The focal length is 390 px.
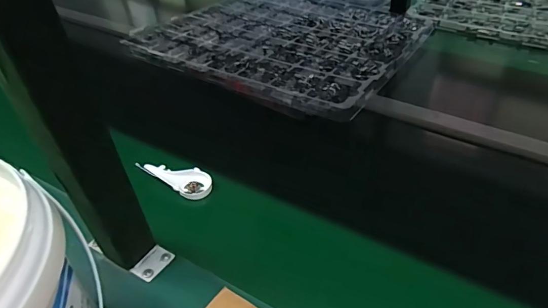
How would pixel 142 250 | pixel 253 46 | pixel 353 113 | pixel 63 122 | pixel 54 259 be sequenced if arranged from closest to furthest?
pixel 54 259, pixel 63 122, pixel 142 250, pixel 353 113, pixel 253 46

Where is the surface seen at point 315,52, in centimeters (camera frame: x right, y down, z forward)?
(9.0, -21.0, 80.5)

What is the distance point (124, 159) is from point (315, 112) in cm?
29.9

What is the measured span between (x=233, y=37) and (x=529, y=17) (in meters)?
0.762

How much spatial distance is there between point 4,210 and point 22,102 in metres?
0.079

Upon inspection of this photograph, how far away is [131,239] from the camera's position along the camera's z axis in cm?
43.0

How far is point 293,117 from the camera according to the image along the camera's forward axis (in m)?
0.653

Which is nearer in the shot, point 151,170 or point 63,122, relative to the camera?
point 63,122

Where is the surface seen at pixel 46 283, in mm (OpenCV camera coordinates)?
(-136, 78, 245)

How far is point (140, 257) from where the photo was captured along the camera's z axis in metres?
0.445

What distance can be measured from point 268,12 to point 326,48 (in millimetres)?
285

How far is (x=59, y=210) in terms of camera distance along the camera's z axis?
299mm

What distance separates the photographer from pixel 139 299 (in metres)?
0.407

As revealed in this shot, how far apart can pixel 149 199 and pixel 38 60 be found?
0.297 m

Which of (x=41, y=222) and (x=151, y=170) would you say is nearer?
(x=41, y=222)

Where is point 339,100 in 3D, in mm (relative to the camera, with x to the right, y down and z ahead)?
(113, -91, 652)

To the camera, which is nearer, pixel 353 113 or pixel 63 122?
pixel 63 122

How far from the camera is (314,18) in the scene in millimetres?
978

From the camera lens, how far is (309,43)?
847 mm

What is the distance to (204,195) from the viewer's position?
0.543 meters

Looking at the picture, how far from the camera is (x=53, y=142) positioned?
1.067ft

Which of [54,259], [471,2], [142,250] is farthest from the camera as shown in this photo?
[471,2]

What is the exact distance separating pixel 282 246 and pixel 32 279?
1.478 ft
